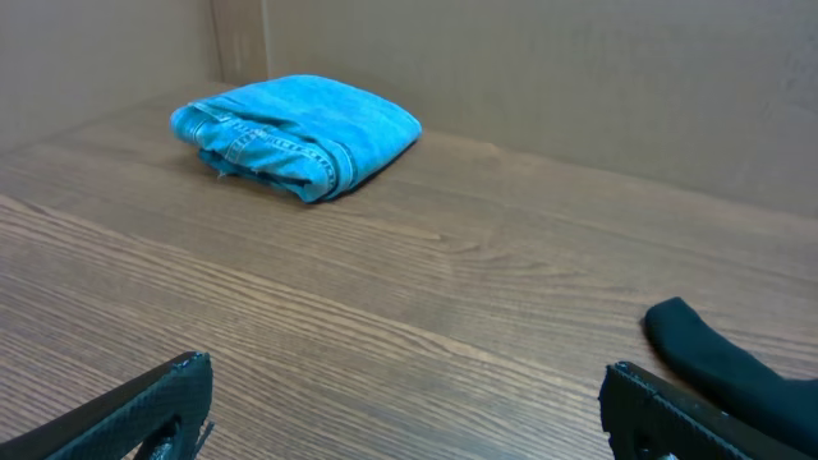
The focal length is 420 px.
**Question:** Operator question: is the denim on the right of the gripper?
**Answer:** No.

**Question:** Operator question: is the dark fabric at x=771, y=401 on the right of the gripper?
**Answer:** Yes.

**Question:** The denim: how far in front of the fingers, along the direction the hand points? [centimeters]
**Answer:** 35.5 centimeters from the fingertips.

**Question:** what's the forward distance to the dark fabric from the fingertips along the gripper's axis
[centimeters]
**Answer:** It's 12.4 centimeters.

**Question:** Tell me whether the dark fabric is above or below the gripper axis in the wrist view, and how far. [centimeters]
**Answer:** That's 14.9 centimeters down, gripper frame.

